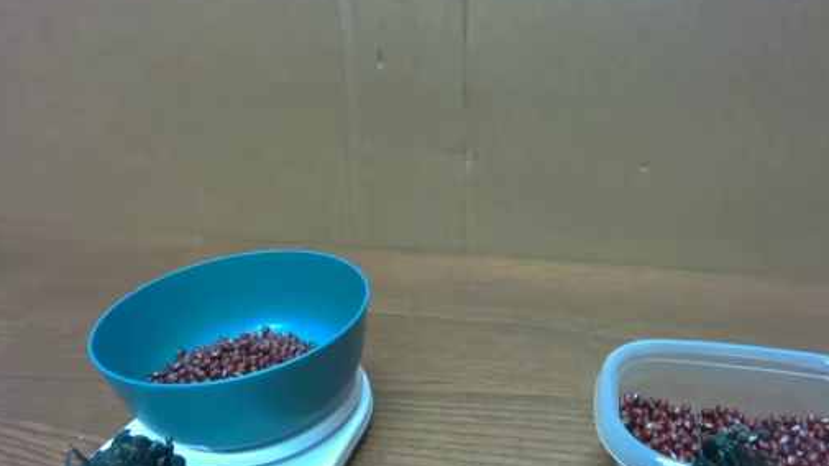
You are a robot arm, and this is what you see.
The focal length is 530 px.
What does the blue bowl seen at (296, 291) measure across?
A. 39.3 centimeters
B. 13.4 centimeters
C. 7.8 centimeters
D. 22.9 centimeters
B. 13.4 centimeters
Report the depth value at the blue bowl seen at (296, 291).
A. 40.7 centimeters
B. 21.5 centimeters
A. 40.7 centimeters
